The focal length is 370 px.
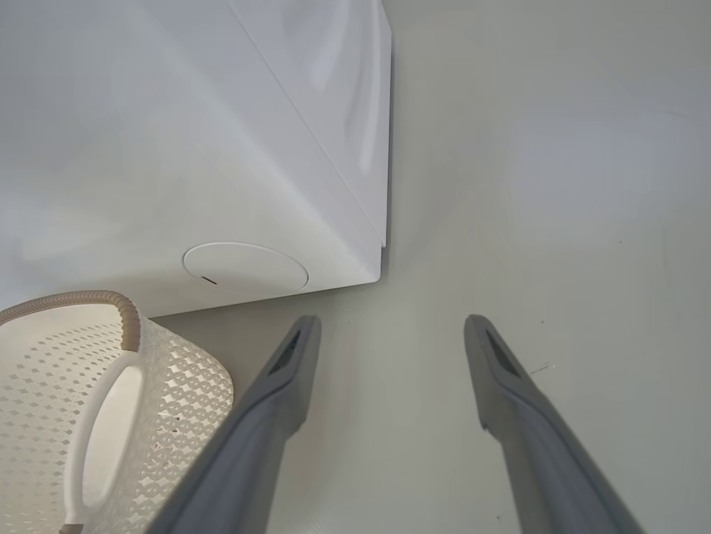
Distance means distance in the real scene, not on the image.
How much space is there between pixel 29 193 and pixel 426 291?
304 millimetres

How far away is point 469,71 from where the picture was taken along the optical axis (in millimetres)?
445

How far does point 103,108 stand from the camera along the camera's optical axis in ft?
0.591

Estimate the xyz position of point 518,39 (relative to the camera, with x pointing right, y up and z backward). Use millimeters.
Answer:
(203, 284, -432)

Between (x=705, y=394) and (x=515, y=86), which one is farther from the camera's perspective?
(x=515, y=86)

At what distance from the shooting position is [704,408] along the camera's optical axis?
0.215 meters

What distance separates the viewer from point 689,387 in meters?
0.223

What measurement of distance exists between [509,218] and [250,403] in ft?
1.038

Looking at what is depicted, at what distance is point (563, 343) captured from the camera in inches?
10.60

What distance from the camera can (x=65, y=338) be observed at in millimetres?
413

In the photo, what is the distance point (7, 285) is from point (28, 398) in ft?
0.445

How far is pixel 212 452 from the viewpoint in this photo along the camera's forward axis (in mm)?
64

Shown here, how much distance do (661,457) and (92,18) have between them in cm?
37.8

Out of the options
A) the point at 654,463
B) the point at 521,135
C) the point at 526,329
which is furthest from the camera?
the point at 521,135

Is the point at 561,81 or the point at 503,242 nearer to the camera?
the point at 503,242

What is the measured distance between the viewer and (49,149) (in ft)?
0.674

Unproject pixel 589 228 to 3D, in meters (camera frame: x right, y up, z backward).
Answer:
(0.201, 0.033, -0.297)

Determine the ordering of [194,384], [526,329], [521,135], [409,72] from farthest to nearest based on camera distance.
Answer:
[409,72] > [521,135] > [194,384] > [526,329]

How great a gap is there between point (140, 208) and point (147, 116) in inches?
3.52

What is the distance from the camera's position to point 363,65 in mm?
377

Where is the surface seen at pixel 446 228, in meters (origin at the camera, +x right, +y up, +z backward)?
(0.092, 0.039, -0.359)

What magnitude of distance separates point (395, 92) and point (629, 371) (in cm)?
42.1

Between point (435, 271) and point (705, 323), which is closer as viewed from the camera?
point (705, 323)
